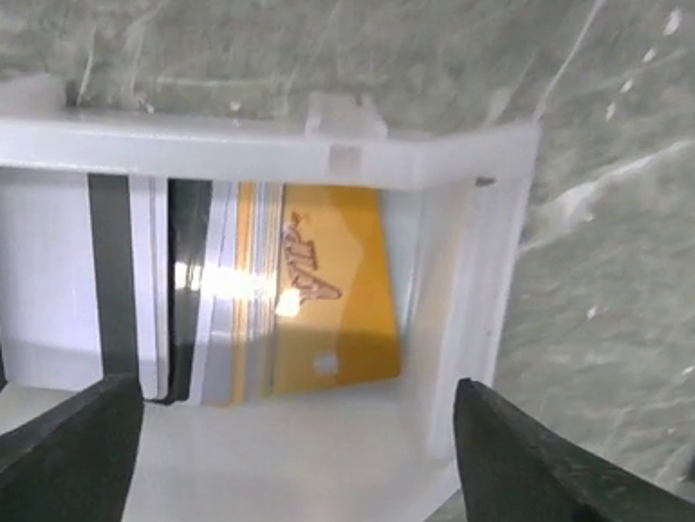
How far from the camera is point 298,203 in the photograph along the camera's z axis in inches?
9.08

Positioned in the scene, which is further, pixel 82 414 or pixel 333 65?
pixel 333 65

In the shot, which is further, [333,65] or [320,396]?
[320,396]

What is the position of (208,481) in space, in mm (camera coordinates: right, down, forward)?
(-43, 68, 212)

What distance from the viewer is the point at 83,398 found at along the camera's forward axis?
123 mm

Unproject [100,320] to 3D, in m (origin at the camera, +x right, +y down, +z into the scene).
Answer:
(-0.081, 0.019, 0.227)

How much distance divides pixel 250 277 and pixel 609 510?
171 millimetres

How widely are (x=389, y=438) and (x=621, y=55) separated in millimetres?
145

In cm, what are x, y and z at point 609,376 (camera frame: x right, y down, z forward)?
(9.8, 4.4, 26.6)

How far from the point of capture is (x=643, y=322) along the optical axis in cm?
25.9

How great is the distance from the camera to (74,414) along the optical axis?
0.368 feet

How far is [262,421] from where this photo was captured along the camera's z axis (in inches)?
9.64

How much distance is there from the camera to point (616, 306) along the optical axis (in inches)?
10.08

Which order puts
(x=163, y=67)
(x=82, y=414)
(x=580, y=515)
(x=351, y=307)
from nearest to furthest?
(x=580, y=515) < (x=82, y=414) < (x=163, y=67) < (x=351, y=307)

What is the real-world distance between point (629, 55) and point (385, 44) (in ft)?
0.25

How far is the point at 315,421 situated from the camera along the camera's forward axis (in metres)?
0.25

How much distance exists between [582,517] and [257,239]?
16.9 cm

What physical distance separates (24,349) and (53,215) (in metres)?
0.05

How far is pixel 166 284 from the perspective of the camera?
22.3cm

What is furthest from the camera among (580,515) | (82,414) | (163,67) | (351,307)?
(351,307)

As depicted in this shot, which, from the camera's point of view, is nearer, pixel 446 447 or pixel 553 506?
pixel 553 506

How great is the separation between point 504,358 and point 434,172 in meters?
0.12

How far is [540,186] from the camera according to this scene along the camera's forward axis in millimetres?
240
